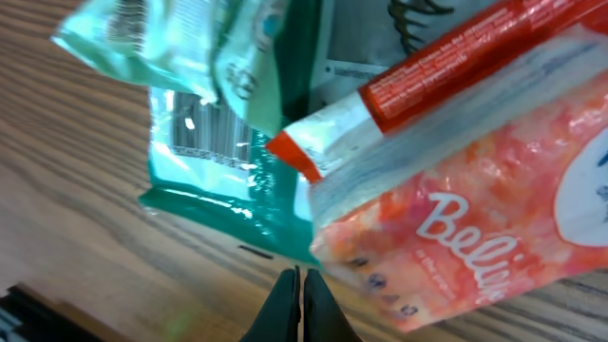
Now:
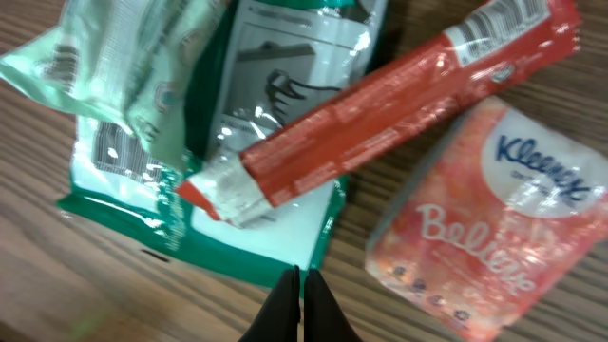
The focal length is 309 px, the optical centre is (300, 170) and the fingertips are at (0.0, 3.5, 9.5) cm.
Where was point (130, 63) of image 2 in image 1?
out of view
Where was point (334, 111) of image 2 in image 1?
[522, 9]
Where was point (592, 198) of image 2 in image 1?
out of view
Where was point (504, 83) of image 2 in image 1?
out of view
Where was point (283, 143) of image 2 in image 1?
[430, 69]
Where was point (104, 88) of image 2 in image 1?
[184, 31]
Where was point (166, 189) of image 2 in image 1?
[259, 170]
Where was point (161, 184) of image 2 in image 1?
[253, 166]
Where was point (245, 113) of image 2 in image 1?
[358, 53]
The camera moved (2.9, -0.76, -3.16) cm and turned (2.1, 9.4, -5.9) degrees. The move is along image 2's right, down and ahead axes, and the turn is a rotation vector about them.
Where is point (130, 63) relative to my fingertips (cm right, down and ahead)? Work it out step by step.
Match in image 1: out of view, so can't triangulate
Depth: about 9.6 cm
Right of the camera = (x - centre x) * depth / focal length = (130 - 300) * 9.6 / 309 = -5.3 cm
Down from the camera = (y - centre y) * depth / focal length = (63 - 170) * 9.6 / 309 = -3.3 cm
Offset = (right, down, depth) - fingertips = (-5.3, -3.3, 9.6) - (0.0, 3.5, 9.5) = (-5.3, -6.8, 0.1) cm
Would the fingertips close on that exact spot? no
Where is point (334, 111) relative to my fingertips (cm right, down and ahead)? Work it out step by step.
Match in image 1: (522, 9)
Lens distortion: small
Without the rotation = (522, 9) rotated by (-2.1, -9.4, 5.9) degrees = (463, 56)
Parallax in x = 463 - 334 = 129 px
Pixels from centre = 463 - 300 = 163 px
Depth = (focal length * move right - pixels from centre * move ahead) / parallax = (309 * 2.9 - 163 * (-3.16)) / 129 = (896.1 - (-515.08)) / 129 = 1411.18 / 129 = 10.9 cm
Right of the camera = (x - centre x) * depth / focal length = (334 - 300) * 10.9 / 309 = 1.2 cm
Down from the camera = (y - centre y) * depth / focal length = (111 - 170) * 10.9 / 309 = -2.1 cm
Offset = (right, down, depth) - fingertips = (1.2, -2.1, 10.9) - (0.0, 3.5, 9.5) = (1.2, -5.6, 1.4) cm
Would the fingertips close on that exact spot? no
